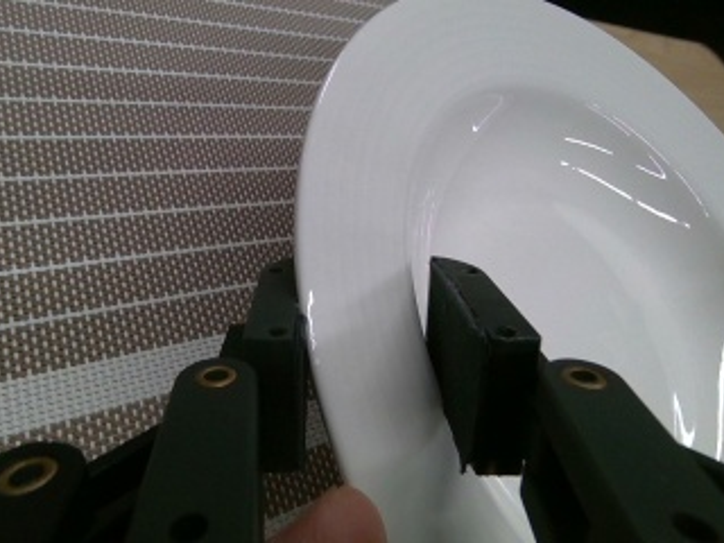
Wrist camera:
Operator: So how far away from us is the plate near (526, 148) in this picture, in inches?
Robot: It's about 6.6 in away.
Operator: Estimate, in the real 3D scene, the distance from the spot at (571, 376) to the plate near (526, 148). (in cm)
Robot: Approximately 11.4 cm.
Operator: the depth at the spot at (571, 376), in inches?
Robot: The depth is 2.8 in.
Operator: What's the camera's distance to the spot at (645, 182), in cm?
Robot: 18.4 cm, roughly.
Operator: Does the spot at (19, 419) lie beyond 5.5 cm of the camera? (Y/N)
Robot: Y
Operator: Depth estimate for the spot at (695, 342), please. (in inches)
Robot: I'd say 7.0 in.
